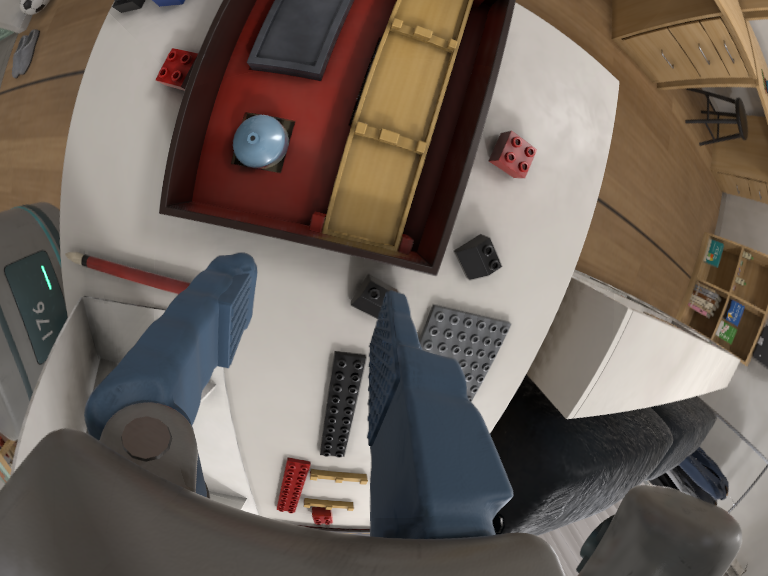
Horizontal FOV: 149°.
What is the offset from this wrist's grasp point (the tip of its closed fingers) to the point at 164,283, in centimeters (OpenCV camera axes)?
(-19.7, -1.9, 7.2)

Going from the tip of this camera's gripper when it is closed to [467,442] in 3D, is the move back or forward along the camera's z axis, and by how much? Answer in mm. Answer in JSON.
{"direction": "back", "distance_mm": 89}

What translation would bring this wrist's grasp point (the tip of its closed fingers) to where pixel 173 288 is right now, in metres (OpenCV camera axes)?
(-0.187, -0.015, 0.075)

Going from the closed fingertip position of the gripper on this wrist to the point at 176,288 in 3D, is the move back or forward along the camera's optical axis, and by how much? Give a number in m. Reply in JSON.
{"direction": "forward", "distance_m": 0.076}

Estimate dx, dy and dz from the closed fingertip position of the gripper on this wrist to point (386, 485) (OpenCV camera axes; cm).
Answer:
(0.4, 3.2, -8.5)

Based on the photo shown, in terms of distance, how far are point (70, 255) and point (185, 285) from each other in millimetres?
167

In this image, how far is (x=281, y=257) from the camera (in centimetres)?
24.0

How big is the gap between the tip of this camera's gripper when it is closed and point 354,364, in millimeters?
146

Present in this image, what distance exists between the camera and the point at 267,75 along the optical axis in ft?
0.558

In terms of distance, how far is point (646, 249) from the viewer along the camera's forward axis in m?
1.245

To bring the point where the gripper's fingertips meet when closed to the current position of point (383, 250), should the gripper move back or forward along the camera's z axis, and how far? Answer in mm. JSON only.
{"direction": "forward", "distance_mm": 62}

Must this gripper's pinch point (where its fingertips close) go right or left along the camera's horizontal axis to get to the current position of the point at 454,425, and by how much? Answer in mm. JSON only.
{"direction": "right", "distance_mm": 20}

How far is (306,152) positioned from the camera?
0.198 meters

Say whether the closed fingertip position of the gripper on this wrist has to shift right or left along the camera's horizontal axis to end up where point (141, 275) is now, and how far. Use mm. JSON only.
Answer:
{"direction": "left", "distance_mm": 224}

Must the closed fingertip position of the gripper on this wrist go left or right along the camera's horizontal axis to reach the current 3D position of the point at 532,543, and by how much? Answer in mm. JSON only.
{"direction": "right", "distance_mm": 26}

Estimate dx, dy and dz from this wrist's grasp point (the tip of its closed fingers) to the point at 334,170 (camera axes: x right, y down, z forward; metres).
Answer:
(-0.033, -0.103, 0.062)

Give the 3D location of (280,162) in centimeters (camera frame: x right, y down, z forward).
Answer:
(-8.0, -9.7, 20.3)

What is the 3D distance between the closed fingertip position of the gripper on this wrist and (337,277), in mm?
118
